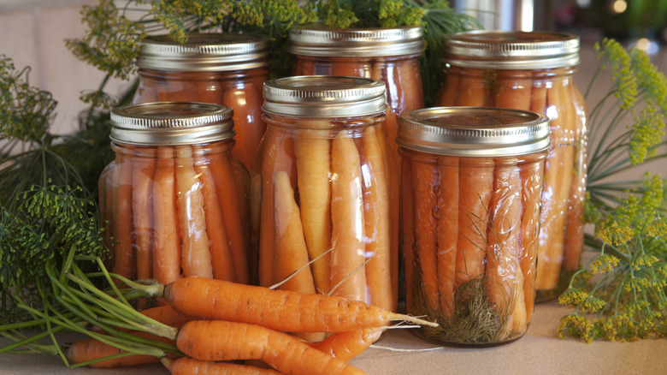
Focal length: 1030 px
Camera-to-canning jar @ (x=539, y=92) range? 664mm
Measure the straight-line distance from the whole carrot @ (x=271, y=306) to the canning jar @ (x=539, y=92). 225mm
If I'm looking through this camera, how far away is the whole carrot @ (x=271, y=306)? 591mm
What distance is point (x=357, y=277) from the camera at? 615mm
